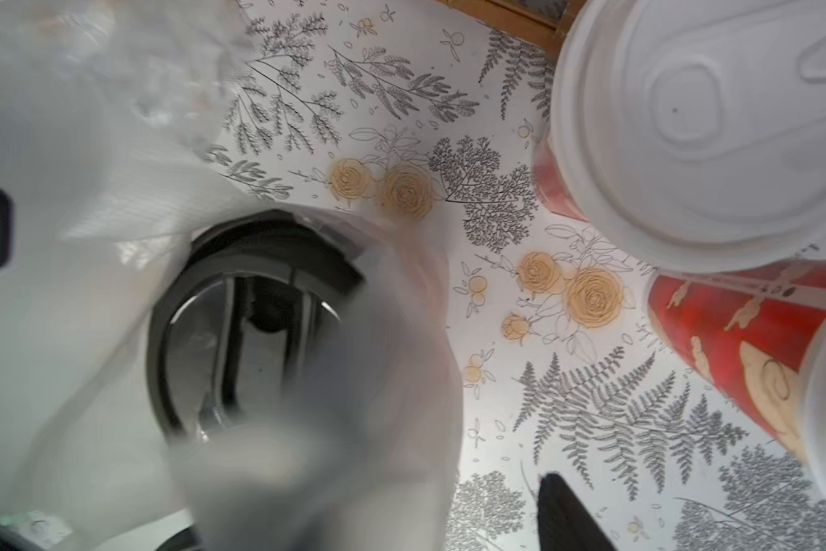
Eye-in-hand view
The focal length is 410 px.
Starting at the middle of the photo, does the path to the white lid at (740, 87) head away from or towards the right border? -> towards
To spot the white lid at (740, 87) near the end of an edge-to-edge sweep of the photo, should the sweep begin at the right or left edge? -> left
